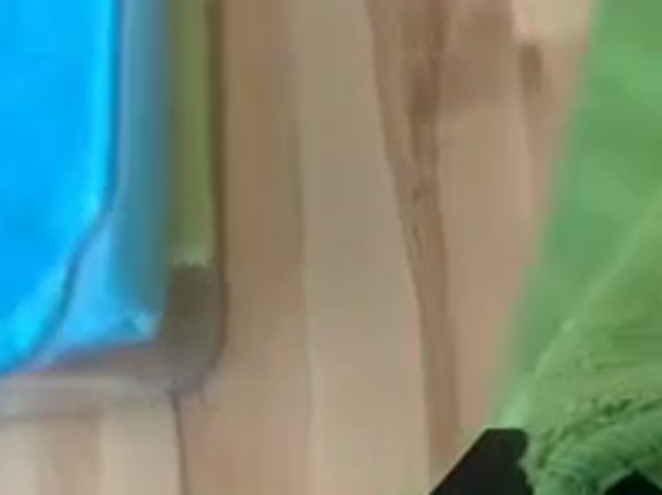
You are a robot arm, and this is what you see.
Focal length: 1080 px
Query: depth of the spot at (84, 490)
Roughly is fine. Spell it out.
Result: Four hundred nineteen millimetres.
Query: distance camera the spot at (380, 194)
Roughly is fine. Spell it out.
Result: Four hundred two millimetres.
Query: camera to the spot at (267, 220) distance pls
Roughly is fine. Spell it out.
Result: Four hundred eighteen millimetres.
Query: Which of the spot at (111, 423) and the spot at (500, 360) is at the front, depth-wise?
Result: The spot at (500, 360).
